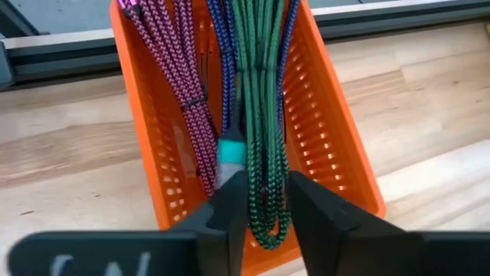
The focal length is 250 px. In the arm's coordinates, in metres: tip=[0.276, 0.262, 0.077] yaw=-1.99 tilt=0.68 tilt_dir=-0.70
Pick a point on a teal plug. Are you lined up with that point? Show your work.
Teal plug: at (230, 153)
Going straight down, the gripper lands at: (270, 183)
Error right in the picture: about -0.017 m
Error up in the picture: about 0.013 m
Picture right, in the arm's axes = (cos(yaw), sin(yaw)) = (cos(-1.99), sin(-1.99)) = (-0.407, -0.913)
Picture up, in the arm's axes = (-sin(yaw), cos(yaw)) = (0.913, -0.407)
Move = error right * picture right + error up * picture up = -0.017 * (-0.407, -0.913) + 0.013 * (0.913, -0.407) = (0.019, 0.010) m
Target = tip + move = (0.276, 0.262) + (0.019, 0.010) = (0.295, 0.272) m
Length of the move = sqrt(0.019^2 + 0.010^2) = 0.021 m
Lined up (within 0.02 m)? 0.021 >= 0.02, so no
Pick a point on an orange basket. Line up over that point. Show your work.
Orange basket: at (336, 153)
Going straight down, the gripper lands at: (270, 183)
Error right in the picture: about 0.054 m
Error up in the picture: about 0.024 m
Picture right, in the arm's axes = (cos(yaw), sin(yaw)) = (cos(-1.99), sin(-1.99)) = (-0.407, -0.913)
Picture up, in the arm's axes = (-sin(yaw), cos(yaw)) = (0.913, -0.407)
Move = error right * picture right + error up * picture up = 0.054 * (-0.407, -0.913) + 0.024 * (0.913, -0.407) = (0.000, -0.059) m
Target = tip + move = (0.276, 0.262) + (0.000, -0.059) = (0.276, 0.203) m
Length of the move = sqrt(0.000^2 + (-0.059)^2) = 0.059 m
Lined up before the move (within 0.02 m)? 0.059 >= 0.02, so no
